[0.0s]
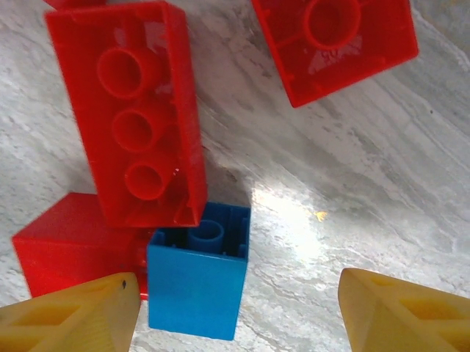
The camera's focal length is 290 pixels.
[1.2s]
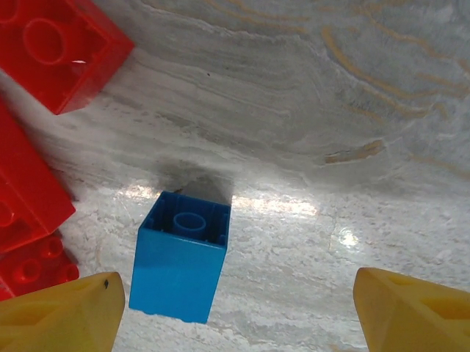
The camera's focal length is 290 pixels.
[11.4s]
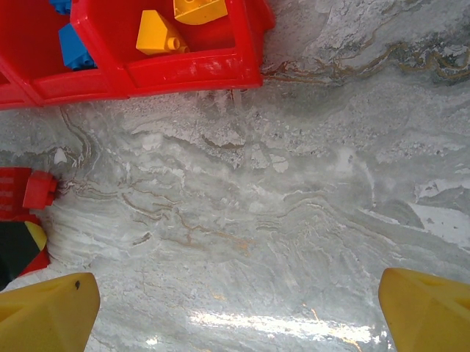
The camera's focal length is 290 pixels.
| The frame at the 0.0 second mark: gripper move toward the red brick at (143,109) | 3cm left, 5cm up and 1cm forward |
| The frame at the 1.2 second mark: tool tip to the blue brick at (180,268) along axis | 1cm |
